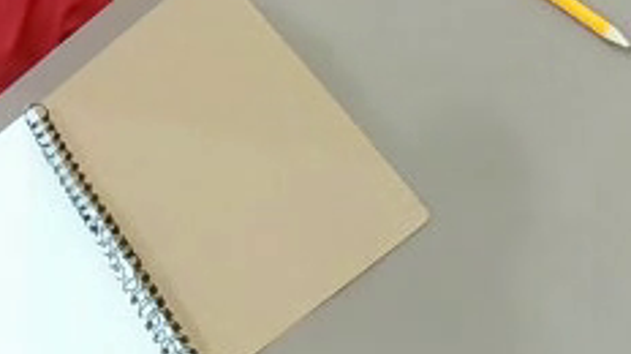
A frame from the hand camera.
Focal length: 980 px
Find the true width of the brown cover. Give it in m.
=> 0.129 meters
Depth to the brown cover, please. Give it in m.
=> 0.512 meters
